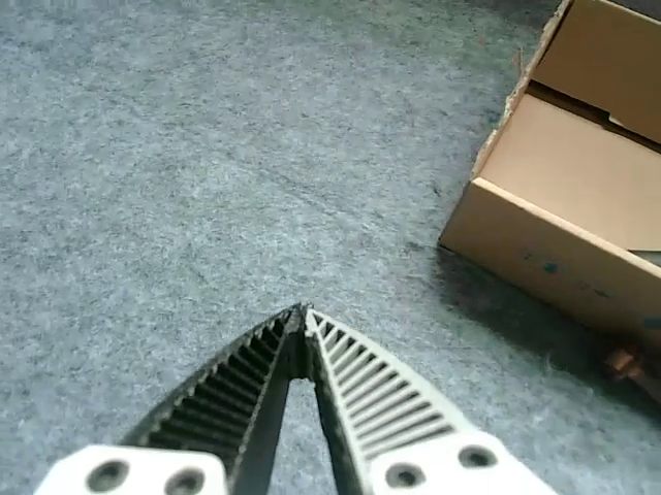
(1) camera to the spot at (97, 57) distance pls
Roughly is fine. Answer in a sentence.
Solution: From the viewpoint of this photo, the spot at (97, 57) is 28 centimeters away.
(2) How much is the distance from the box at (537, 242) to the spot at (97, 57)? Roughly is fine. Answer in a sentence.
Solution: The box at (537, 242) and the spot at (97, 57) are 26 centimeters apart.
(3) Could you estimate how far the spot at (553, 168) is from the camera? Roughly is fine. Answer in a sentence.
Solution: The scene depth at the spot at (553, 168) is 25 centimeters.
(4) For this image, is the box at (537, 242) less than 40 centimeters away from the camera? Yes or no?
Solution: Yes.
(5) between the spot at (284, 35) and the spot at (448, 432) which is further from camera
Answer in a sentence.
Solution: Out of the spot at (284, 35) and the spot at (448, 432), the one further from the camera is the spot at (284, 35).
